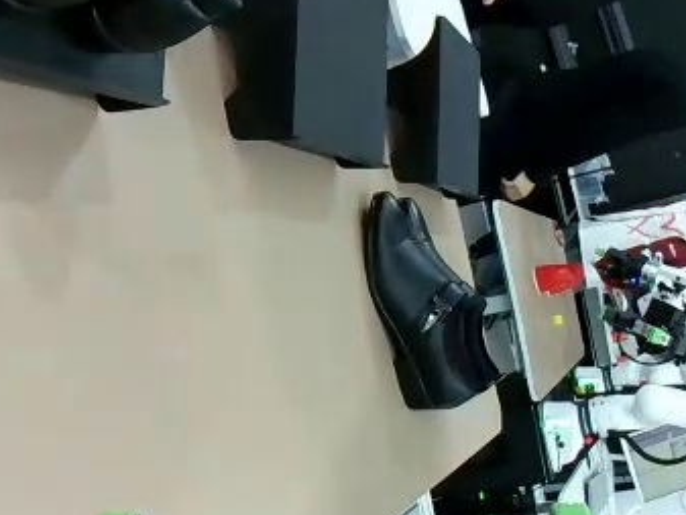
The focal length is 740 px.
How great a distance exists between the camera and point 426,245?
0.89 meters

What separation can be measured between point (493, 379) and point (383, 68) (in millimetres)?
426

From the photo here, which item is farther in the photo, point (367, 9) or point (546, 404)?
point (546, 404)

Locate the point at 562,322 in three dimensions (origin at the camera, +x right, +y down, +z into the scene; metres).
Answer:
(0.795, 0.226, 2.582)

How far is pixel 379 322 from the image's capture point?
38.21 inches

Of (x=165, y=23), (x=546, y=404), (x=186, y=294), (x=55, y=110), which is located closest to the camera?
(x=165, y=23)

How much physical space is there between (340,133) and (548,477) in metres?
1.60

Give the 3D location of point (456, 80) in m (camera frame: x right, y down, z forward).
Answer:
(0.169, -0.265, 1.073)

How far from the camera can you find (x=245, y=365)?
639 mm

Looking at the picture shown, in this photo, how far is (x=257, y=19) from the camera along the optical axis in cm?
65.1

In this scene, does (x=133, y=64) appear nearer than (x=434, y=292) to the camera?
Yes

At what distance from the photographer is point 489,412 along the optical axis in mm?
1268

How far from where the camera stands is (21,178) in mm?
438

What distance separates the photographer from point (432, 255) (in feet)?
2.91

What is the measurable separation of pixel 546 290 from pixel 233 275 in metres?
1.87

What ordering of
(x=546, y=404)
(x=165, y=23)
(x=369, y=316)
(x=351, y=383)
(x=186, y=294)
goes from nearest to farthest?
(x=165, y=23) → (x=186, y=294) → (x=351, y=383) → (x=369, y=316) → (x=546, y=404)

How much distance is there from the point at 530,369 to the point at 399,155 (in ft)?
3.69

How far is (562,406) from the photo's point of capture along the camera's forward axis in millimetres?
2123

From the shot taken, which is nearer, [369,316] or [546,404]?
[369,316]

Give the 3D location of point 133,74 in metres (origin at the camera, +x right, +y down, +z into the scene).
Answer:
(-0.133, -0.119, 0.451)

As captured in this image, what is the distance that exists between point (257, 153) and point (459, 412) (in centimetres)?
58.7

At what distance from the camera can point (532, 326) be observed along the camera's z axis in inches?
82.69

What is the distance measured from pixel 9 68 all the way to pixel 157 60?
122 mm
